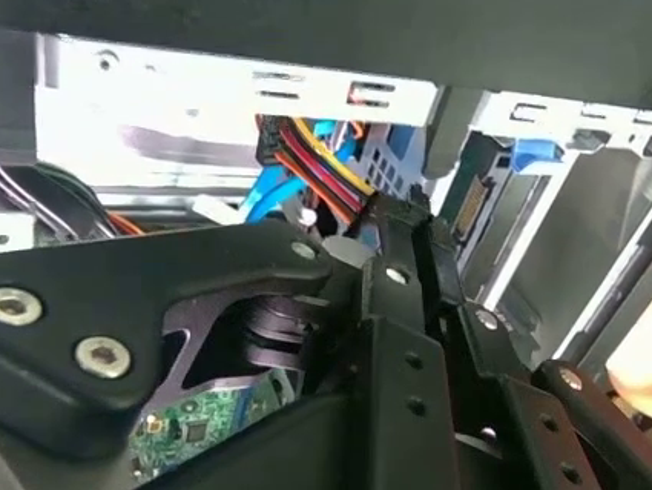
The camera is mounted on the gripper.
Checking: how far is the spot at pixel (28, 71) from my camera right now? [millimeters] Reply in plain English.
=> About 110 millimeters from the camera.
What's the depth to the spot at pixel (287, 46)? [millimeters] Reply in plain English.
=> Roughly 119 millimeters from the viewpoint.
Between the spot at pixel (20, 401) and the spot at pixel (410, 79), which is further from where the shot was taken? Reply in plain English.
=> Farther: the spot at pixel (410, 79)
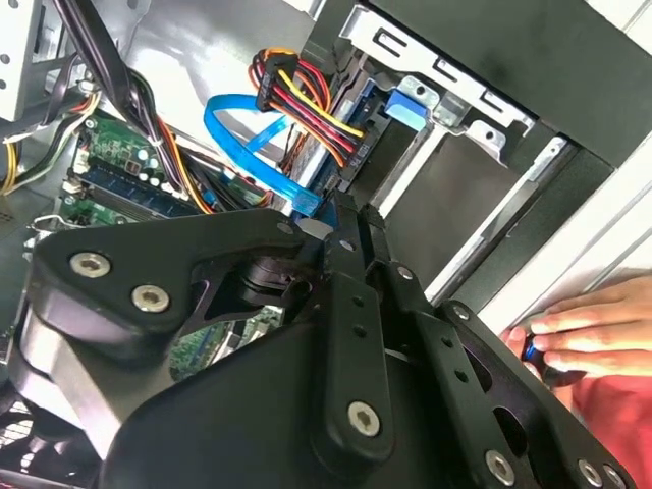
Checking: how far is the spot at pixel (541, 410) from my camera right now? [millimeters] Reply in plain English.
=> About 94 millimeters from the camera.
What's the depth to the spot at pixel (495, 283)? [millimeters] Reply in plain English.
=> Roughly 188 millimeters from the viewpoint.
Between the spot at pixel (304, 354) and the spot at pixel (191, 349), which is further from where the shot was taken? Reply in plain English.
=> Farther: the spot at pixel (191, 349)
